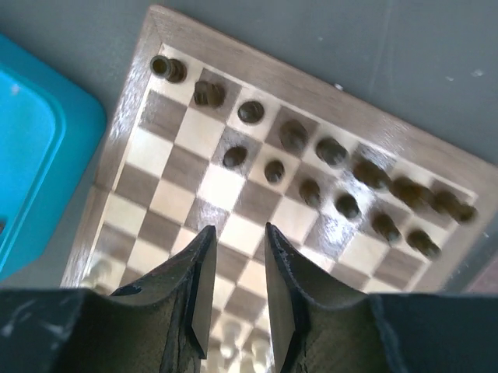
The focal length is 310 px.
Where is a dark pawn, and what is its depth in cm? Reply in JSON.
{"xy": [251, 110], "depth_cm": 21.0}
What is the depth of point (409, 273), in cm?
23.9
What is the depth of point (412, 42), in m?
0.220
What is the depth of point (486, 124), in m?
0.229
